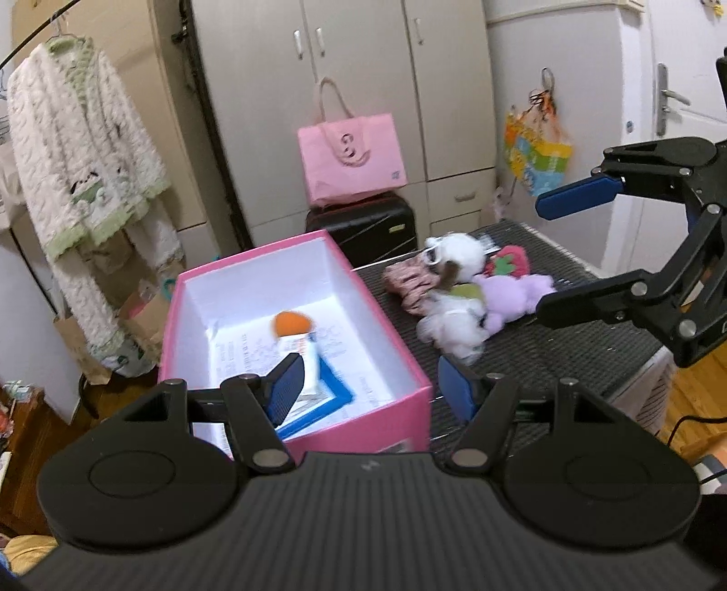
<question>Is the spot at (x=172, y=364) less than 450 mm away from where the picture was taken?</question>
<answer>Yes</answer>
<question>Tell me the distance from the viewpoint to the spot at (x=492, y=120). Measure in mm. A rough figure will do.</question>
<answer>1224 mm</answer>
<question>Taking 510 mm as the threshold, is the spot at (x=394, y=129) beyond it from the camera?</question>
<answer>Yes</answer>
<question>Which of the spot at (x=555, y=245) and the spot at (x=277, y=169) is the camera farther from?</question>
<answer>The spot at (x=277, y=169)</answer>
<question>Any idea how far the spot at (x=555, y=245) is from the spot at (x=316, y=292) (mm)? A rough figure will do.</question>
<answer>422 mm</answer>
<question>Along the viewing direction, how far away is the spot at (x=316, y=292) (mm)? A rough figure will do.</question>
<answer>481 mm</answer>
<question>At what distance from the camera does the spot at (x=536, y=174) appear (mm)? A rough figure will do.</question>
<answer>931 mm</answer>
